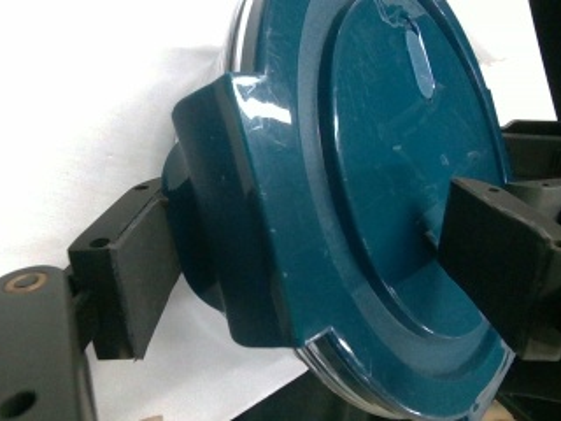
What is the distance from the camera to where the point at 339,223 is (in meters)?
0.076

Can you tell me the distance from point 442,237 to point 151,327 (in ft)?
0.238

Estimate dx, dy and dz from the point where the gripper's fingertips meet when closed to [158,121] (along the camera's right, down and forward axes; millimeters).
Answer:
(-48, -25, 21)

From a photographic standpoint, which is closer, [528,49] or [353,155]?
[353,155]

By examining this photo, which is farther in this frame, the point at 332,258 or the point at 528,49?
the point at 528,49

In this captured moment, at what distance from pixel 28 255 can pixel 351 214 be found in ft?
0.268

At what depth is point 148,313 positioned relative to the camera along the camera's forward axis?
0.081 m

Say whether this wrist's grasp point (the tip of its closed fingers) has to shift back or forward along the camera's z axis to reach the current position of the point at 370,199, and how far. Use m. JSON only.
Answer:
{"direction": "back", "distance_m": 0.025}

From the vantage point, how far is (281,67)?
0.226 feet

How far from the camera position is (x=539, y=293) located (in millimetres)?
70

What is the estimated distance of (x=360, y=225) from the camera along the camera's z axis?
0.077 meters

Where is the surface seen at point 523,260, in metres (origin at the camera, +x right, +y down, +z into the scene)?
(0.047, 0.010, 0.073)

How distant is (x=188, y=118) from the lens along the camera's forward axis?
67 millimetres

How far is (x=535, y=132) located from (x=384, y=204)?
18.1 cm

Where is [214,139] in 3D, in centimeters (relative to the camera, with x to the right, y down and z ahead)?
(-1.1, -1.2, 6.5)

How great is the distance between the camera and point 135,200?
87 mm

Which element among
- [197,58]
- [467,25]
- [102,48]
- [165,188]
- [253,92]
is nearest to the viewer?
[253,92]

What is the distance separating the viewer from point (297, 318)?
0.064m

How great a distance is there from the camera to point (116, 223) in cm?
7.7

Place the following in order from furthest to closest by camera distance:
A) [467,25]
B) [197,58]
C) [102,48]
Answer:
1. [467,25]
2. [197,58]
3. [102,48]

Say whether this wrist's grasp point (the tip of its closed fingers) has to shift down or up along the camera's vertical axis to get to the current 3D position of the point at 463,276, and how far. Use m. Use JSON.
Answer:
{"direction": "down", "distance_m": 0.020}

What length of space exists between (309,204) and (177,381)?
8.2 cm

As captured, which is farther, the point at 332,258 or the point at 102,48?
the point at 102,48

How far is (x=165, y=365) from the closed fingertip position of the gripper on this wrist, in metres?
0.067

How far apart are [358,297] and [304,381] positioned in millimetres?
98

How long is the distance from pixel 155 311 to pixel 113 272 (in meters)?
0.020

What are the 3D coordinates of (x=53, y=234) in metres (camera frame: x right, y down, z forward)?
(-0.060, 0.006, 0.102)
